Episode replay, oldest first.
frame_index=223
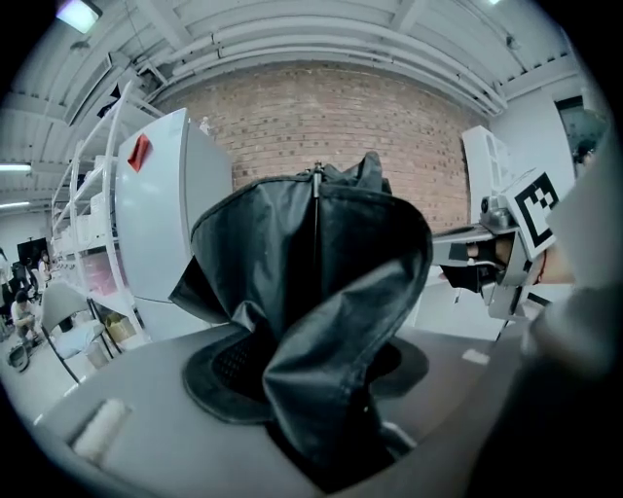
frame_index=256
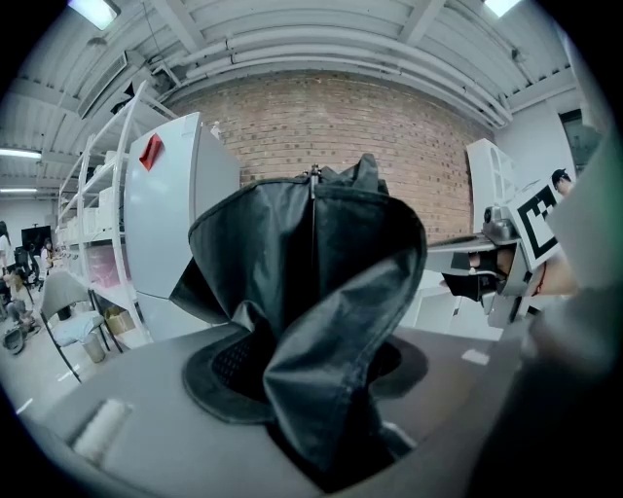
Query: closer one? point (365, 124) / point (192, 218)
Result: point (192, 218)
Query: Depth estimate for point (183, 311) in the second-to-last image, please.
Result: 51.6cm
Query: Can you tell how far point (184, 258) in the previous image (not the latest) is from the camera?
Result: 47.9cm
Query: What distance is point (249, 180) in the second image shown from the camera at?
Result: 104.6cm
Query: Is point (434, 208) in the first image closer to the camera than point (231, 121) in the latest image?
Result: no
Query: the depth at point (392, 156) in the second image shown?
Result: 104.6cm
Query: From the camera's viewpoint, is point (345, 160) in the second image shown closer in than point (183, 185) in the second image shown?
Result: no
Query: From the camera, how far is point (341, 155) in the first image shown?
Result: 100.8cm
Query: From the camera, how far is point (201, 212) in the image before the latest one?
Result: 59.0cm
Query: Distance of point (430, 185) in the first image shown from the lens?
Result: 108.4cm
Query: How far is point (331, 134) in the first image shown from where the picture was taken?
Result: 97.4cm
